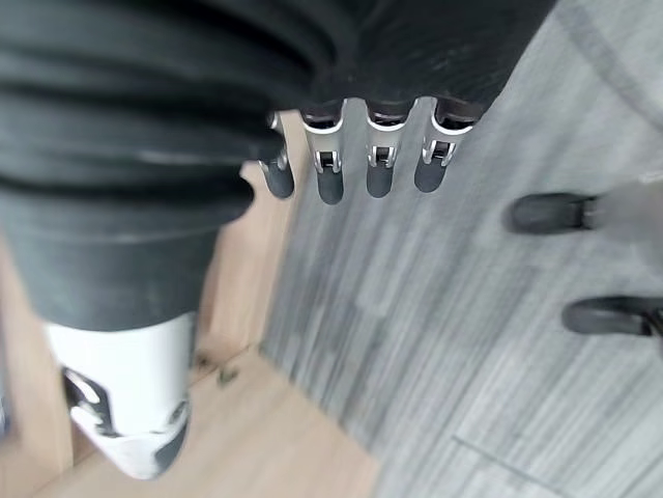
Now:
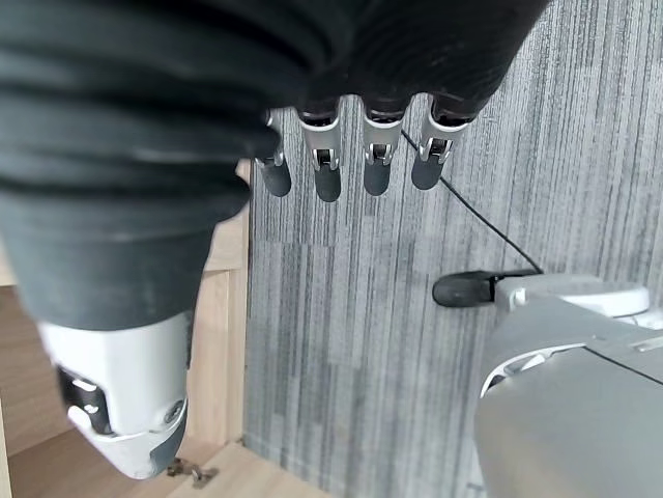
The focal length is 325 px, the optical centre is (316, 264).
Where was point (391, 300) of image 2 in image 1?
[438, 264]
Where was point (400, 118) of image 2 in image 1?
on the gripper
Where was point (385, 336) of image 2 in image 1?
[420, 296]
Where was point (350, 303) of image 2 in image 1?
[395, 256]
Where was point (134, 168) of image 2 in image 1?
on the gripper
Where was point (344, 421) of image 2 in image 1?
[356, 357]
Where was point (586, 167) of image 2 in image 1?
out of view
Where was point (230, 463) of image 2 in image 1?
[249, 367]
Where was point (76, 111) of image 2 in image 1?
on the gripper
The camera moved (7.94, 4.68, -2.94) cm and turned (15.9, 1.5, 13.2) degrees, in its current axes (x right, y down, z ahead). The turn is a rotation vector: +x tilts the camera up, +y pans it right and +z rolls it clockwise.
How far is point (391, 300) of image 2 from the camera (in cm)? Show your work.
Same point in image 1: (438, 264)
Lens distortion: small
With the camera's turn undone = (438, 264) rotated by (-15.9, -1.5, -13.2) degrees = (439, 327)
Disparity in x = 439 − 391 = 48 px
Pixels from centre = 439 − 316 = 123 px
Depth = (focal length × move right − pixels from centre × move ahead) / disparity = (325 × 7.94 − 123 × (-2.94)) / 48 = (2580.5 − (-361.62)) / 48 = 2942.12 / 48 = 61.3 cm
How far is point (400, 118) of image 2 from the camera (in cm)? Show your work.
Same point in image 1: it moves with the camera, so can't triangulate
Depth by eye ≈ 13.2 cm
